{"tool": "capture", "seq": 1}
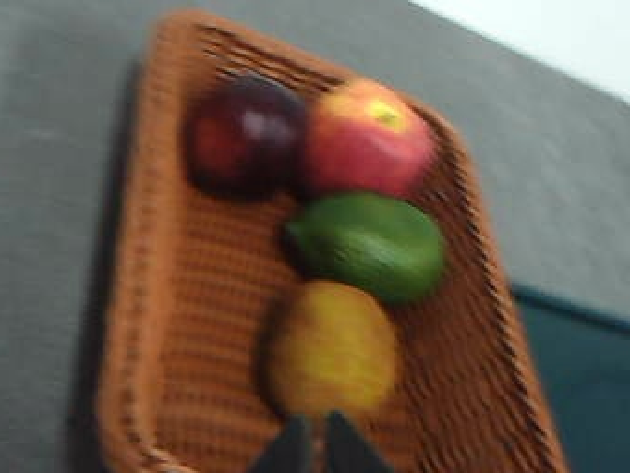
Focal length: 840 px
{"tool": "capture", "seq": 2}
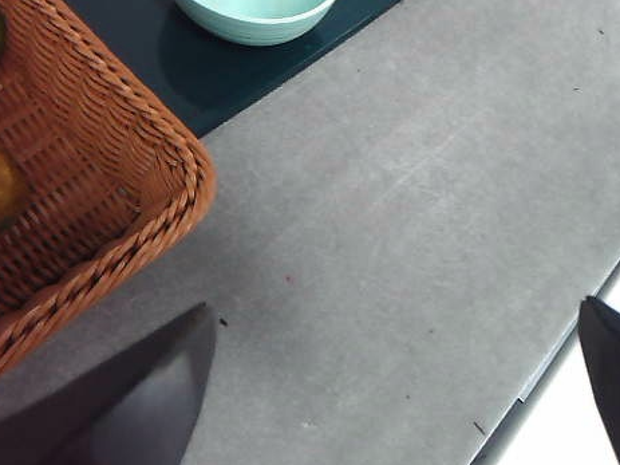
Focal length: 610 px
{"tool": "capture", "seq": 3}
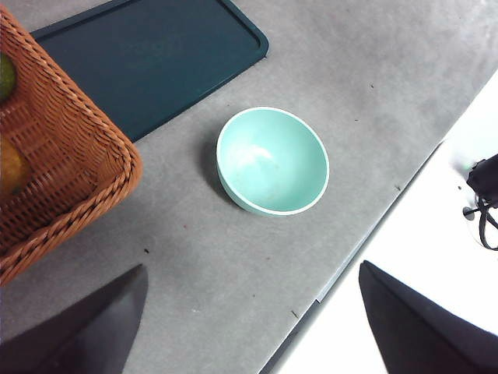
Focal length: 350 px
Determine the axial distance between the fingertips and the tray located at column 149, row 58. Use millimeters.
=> 339 millimetres.
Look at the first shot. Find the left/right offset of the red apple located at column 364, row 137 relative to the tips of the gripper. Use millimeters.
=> Right: 22 millimetres.
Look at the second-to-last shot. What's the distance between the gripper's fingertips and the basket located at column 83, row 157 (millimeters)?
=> 293 millimetres.
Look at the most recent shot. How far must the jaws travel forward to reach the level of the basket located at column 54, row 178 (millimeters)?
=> 206 millimetres.
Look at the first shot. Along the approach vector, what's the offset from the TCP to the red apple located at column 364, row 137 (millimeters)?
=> 313 millimetres.
